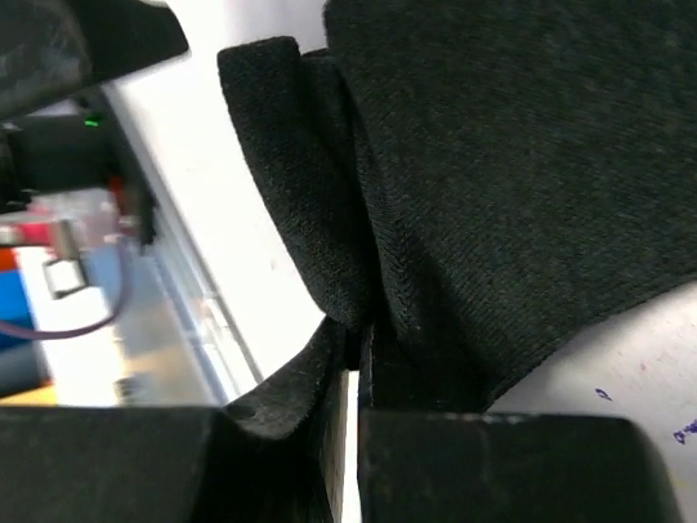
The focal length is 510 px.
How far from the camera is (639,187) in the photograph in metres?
0.08

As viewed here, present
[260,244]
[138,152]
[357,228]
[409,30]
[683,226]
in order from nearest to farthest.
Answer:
[683,226] < [409,30] < [357,228] < [260,244] < [138,152]

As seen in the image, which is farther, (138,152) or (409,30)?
(138,152)

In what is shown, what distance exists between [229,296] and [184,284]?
0.299 feet

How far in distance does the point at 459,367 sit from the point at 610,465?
82 millimetres

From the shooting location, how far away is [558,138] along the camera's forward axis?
0.09 m

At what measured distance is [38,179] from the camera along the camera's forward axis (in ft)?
1.29

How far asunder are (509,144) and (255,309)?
18.2 cm

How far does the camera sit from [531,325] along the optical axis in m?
0.10

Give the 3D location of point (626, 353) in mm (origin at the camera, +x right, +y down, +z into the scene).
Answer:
(50, 17, 89)

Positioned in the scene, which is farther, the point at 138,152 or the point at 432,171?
the point at 138,152

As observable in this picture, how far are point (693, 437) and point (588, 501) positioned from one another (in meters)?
0.07

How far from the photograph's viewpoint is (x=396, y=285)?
4.47 inches

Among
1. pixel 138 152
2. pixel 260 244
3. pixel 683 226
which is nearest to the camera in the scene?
pixel 683 226

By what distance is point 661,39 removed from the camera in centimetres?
6.8

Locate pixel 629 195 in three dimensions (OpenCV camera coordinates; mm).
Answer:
(45, -11, 77)

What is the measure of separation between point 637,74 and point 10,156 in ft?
1.39

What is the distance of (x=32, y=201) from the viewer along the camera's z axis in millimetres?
401

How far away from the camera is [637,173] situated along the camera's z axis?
0.08 meters

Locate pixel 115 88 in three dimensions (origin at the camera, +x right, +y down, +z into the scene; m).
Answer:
(-0.181, -0.135, 0.399)

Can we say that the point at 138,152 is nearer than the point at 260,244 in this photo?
No

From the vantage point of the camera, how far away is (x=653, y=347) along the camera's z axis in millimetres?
84

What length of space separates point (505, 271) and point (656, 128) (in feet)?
0.12
